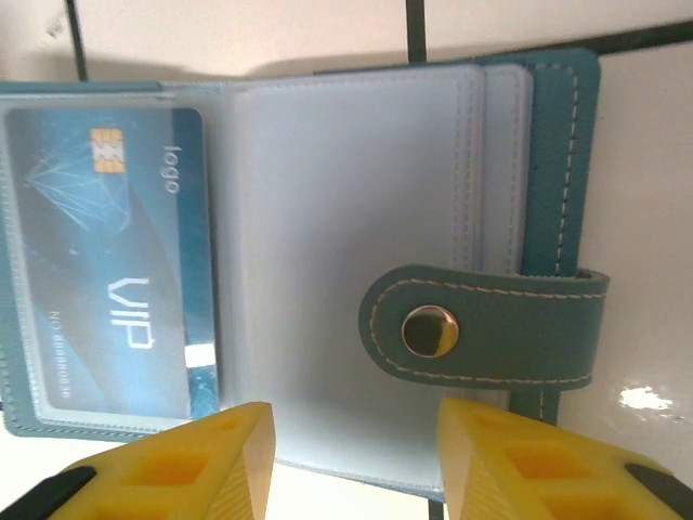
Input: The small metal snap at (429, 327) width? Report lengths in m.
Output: 0.010m
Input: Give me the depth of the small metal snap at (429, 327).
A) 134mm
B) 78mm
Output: B
